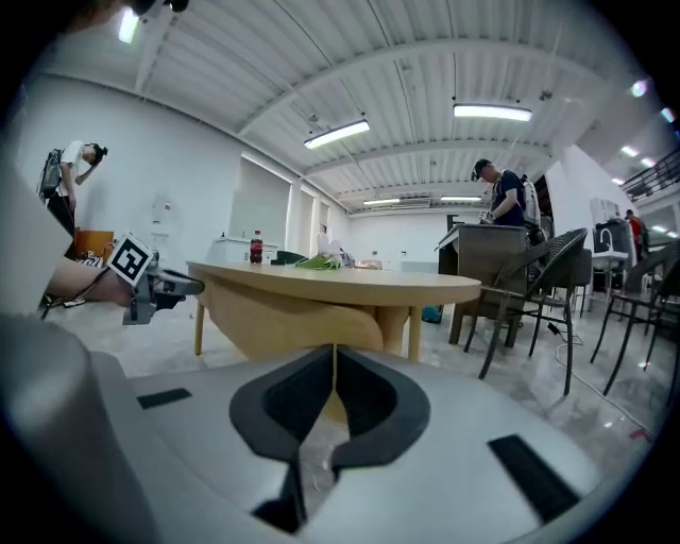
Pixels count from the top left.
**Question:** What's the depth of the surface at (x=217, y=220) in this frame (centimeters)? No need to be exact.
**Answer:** 225cm

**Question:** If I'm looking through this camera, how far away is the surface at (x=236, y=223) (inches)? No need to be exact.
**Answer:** 105in

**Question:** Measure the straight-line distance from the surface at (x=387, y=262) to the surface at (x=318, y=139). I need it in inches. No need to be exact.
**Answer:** 159in

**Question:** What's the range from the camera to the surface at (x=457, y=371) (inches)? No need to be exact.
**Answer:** 23in

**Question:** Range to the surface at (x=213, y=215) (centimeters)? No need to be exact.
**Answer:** 218cm

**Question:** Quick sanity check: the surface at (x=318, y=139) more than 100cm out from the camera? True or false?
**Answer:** True

